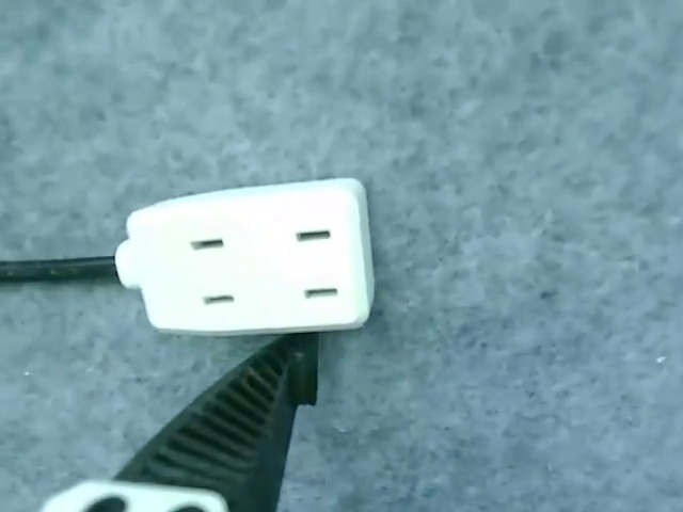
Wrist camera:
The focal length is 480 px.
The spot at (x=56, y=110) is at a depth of 10.8 centimeters.
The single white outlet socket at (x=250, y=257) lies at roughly 9.6 centimeters from the camera.
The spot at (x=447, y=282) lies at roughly 11.7 centimeters from the camera.
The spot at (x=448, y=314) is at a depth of 11.9 centimeters.
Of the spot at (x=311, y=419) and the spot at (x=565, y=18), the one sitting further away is the spot at (x=311, y=419).
